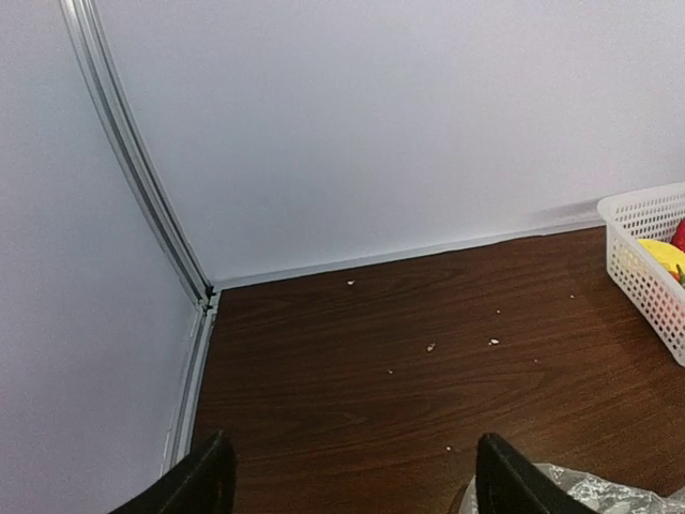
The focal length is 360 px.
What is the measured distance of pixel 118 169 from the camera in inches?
15.81

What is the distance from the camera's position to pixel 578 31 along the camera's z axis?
35.1 cm

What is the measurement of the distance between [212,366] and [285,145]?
0.989 feet

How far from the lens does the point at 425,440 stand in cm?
32.1

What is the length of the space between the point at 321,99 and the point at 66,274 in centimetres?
35.1

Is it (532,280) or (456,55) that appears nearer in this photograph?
(456,55)

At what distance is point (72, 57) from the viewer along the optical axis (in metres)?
0.29

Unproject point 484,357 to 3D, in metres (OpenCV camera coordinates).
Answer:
(0.150, 0.101, 0.381)

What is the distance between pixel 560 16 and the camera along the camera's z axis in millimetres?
341

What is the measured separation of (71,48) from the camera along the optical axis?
286 millimetres

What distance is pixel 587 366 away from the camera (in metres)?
0.34

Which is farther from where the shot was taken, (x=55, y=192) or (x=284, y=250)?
(x=284, y=250)

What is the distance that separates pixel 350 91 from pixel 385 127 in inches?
2.61

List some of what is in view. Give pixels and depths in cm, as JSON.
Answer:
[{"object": "zip-top bag", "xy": [612, 496], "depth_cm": 20.9}]

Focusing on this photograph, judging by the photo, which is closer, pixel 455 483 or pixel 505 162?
pixel 455 483

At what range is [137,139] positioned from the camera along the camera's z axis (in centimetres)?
41.0

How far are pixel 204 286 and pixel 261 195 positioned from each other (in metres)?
0.20

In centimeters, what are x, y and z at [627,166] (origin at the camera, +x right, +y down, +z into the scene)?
(47.2, -17.3, 47.5)
